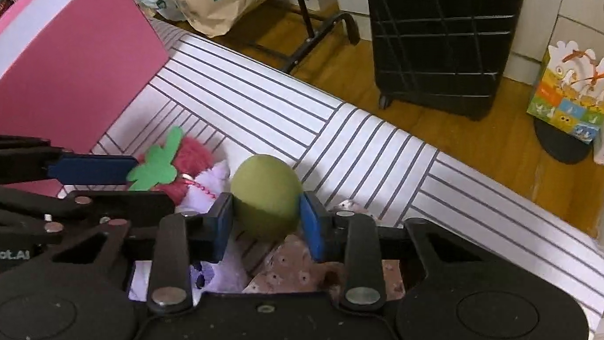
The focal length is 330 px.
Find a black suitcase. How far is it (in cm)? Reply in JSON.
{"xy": [445, 3], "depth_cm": 55.7}
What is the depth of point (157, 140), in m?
0.24
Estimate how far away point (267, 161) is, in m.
0.14
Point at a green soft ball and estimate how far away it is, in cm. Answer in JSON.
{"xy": [266, 188], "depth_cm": 13.9}
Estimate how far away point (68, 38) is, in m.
0.21
